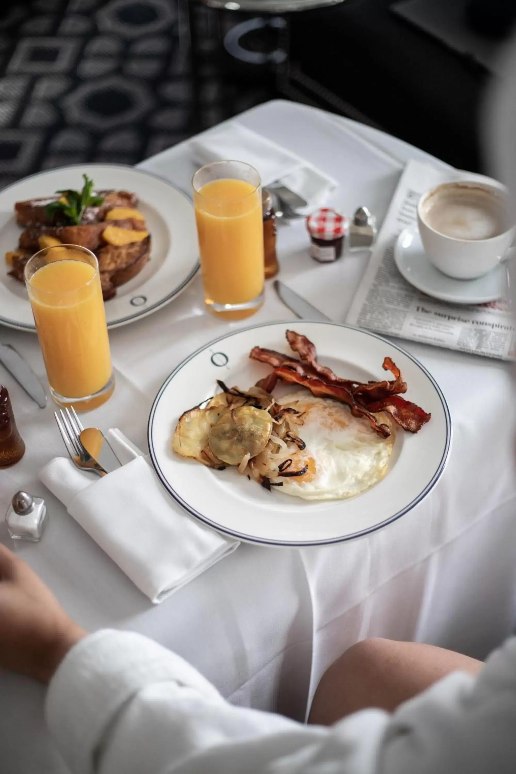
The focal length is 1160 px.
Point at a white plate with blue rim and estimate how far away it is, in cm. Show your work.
Pixel: (273, 506)
Edge pixels: (148, 439), (449, 441)
Size in the image = √((449 − 148)² + (441 − 439)²) = 301 px
Actual size ≈ 27.1 cm
Depth = focal length × actual size ÷ size in the image = 1160 × 27.1 ÷ 301 = 104.4 cm
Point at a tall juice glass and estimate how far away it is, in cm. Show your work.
Pixel: (71, 325)
Edge pixels: (57, 246), (87, 410)
Size in the image = √((87 − 57)² + (410 − 246)²) = 167 px
Actual size ≈ 15.9 cm
Depth = focal length × actual size ÷ size in the image = 1160 × 15.9 ÷ 167 = 110.4 cm
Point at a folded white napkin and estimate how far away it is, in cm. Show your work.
Pixel: (137, 521)
Edge pixels: (56, 457), (202, 572)
Size in the image = √((202 − 56)² + (572 − 457)²) = 186 px
Actual size ≈ 16.0 cm
Depth = focal length × actual size ÷ size in the image = 1160 × 16.0 ÷ 186 = 99.8 cm
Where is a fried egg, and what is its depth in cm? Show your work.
Pixel: (335, 450)
Edge pixels: (291, 395), (364, 491)
Size in the image = √((364 − 291)² + (491 − 395)²) = 121 px
Actual size ≈ 10.7 cm
Depth = focal length × actual size ÷ size in the image = 1160 × 10.7 ÷ 121 = 102.6 cm
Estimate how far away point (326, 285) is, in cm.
125.0
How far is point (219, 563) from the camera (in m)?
0.989
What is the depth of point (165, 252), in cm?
129.8
